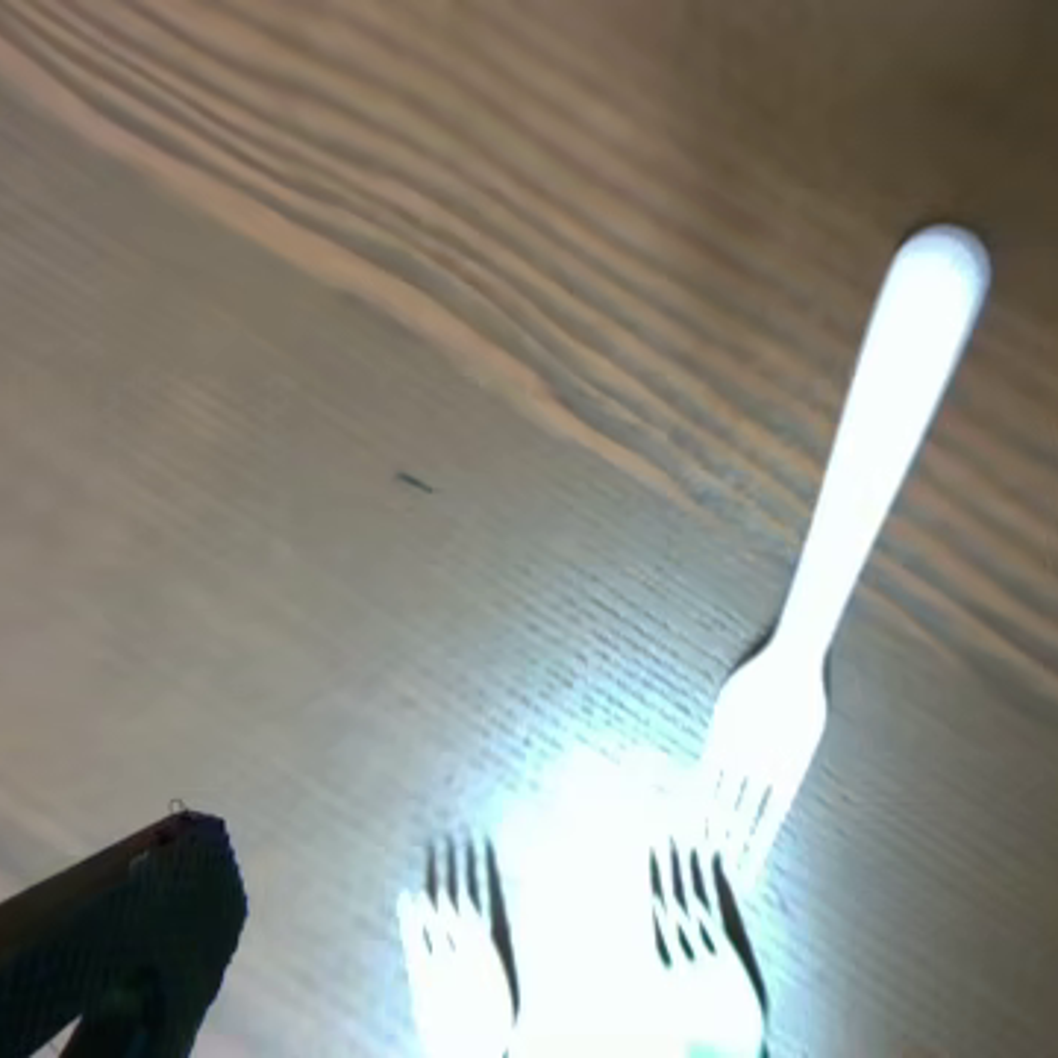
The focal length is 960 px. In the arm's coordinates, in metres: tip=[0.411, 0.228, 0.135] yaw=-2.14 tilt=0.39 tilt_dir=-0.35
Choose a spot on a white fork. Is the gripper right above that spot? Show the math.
White fork: pixel (768, 709)
Going straight down, the gripper lands at: (720, 621)
Offset right in the picture ≈ 0.013 m
Offset up in the picture ≈ -0.022 m
Picture right, in the arm's axes = (cos(yaw), sin(yaw)) = (cos(-2.14), sin(-2.14)) = (-0.539, -0.842)
Picture up, in the arm's axes = (-sin(yaw), cos(yaw)) = (0.842, -0.539)
Move = offset right × picture right + offset up × picture up = 0.013 × (-0.539, -0.842) + (-0.022) × (0.842, -0.539) = (-0.026, 0.001) m
Goal = tip + move = (0.411, 0.228) + (-0.026, 0.001) = (0.385, 0.229) m
Distance to move = √((-0.026)² + 0.001²) = 0.026 m
Lined up (within 0.02 m)? 0.026 ≥ 0.02, so no
